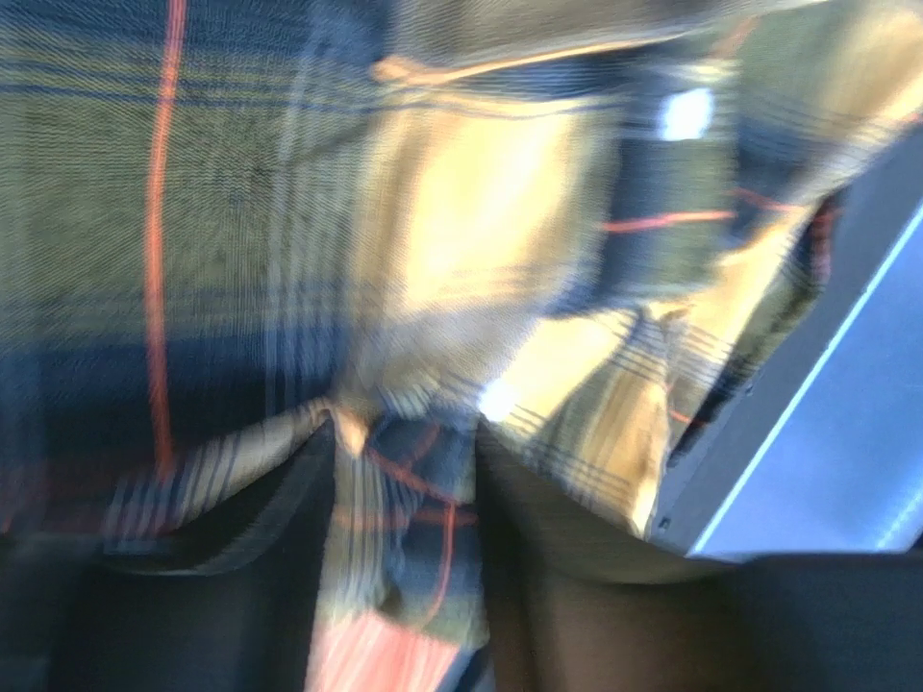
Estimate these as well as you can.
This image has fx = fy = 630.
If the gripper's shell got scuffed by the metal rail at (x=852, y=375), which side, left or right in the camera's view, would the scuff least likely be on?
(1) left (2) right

1

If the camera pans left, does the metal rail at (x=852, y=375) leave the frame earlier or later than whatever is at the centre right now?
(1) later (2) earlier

2

